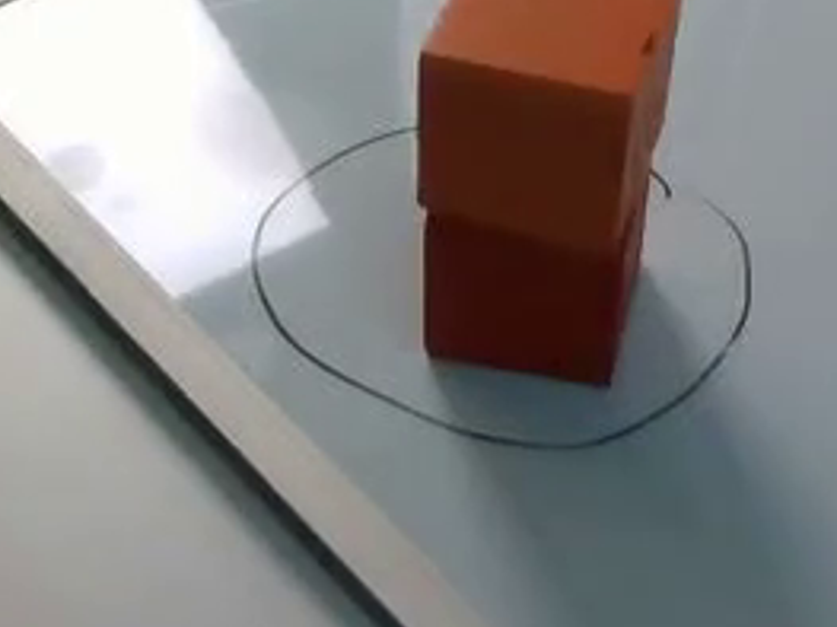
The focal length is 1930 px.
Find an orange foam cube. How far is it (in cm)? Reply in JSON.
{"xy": [552, 49], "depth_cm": 43.0}
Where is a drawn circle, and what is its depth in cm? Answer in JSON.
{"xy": [338, 294], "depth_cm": 52.3}
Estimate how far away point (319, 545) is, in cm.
46.7
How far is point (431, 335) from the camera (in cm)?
49.8
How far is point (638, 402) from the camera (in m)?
0.492
